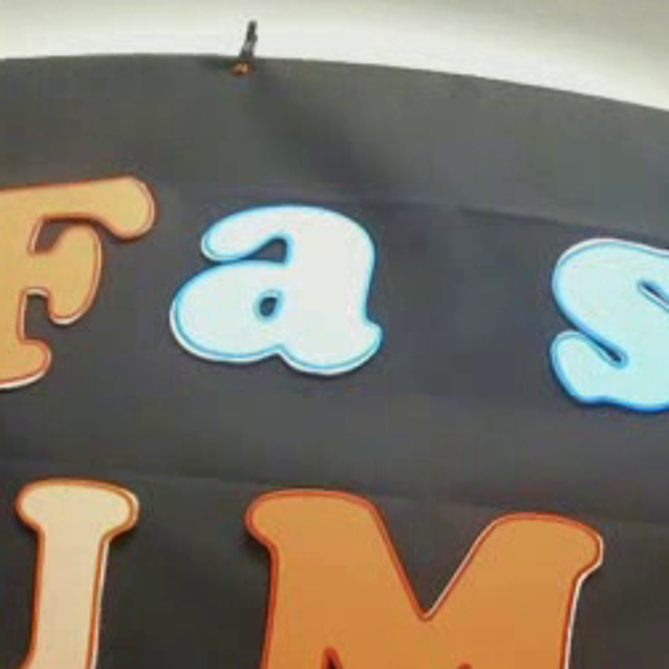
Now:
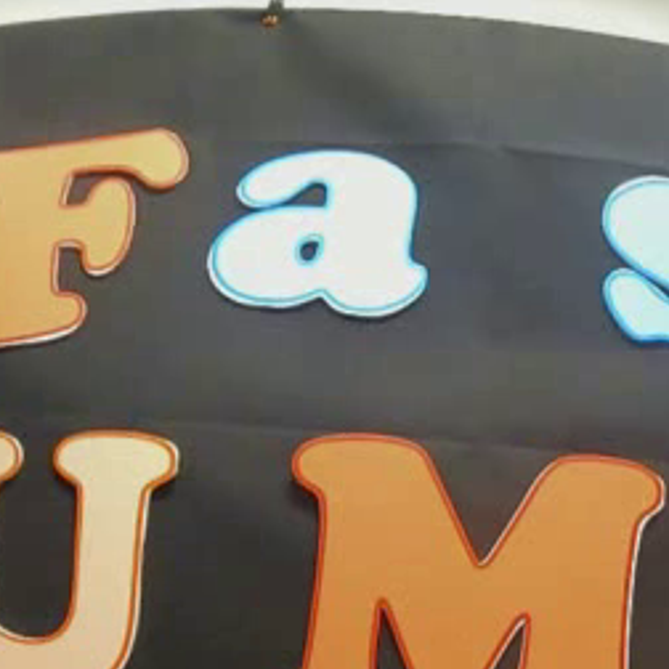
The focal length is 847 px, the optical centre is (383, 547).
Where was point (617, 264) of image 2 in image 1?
[564, 326]
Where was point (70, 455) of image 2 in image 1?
[32, 502]
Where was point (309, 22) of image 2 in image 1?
[277, 72]
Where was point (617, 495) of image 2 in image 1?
[557, 551]
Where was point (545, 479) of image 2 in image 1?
[489, 535]
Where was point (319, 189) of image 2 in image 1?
[280, 245]
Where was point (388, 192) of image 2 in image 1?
[347, 250]
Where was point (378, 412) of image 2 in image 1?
[330, 467]
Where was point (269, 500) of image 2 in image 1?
[224, 550]
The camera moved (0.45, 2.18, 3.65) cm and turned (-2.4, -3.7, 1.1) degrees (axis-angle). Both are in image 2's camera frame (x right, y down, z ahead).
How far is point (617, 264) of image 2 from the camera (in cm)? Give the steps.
Same point in image 1: (564, 326)
Lens distortion: too large to triangulate
Estimated depth ≈ 81.8 cm
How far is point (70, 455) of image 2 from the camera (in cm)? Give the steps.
Same point in image 1: (32, 502)
Lens distortion: too large to triangulate
Estimated depth ≈ 78.8 cm
